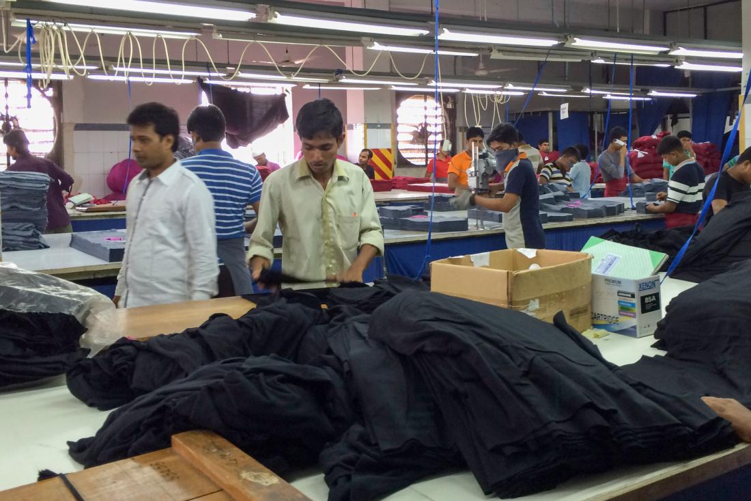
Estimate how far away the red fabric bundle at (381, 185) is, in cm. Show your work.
Opposite edges: (371, 185), (393, 185)
Physical size ≈ 33.0 cm
Size in the image = 393 - 371 = 22 px
Focal length ≈ 710 px
Distance = focal length × physical size / size in the image = 710 × 33.0 / 22 = 1065.0 cm
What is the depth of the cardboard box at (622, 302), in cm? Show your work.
Opposite edges: (591, 306), (661, 306)
Physical size ≈ 22.8 cm
Size in the image = 661 - 591 = 70 px
Distance = focal length × physical size / size in the image = 710 × 22.8 / 70 = 231.3 cm
